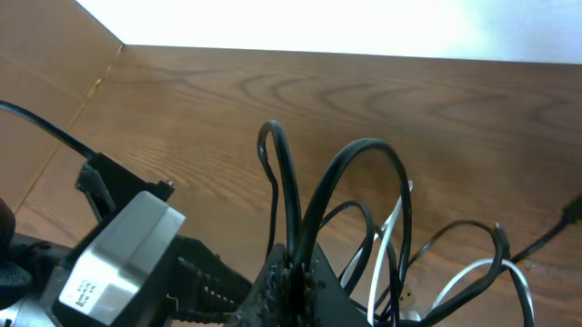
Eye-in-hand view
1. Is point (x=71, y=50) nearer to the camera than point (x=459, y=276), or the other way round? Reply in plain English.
Point (x=459, y=276).
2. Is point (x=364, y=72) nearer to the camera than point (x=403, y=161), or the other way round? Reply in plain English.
Point (x=403, y=161).
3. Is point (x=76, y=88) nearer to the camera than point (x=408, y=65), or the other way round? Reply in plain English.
Point (x=408, y=65).
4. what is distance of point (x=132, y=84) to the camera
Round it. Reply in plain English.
The camera is 81 centimeters from point (x=132, y=84).
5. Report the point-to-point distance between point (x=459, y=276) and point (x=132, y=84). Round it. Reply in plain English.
Looks like 86 centimeters.
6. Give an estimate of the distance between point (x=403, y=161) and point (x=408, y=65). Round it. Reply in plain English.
That's roughly 19 centimeters.
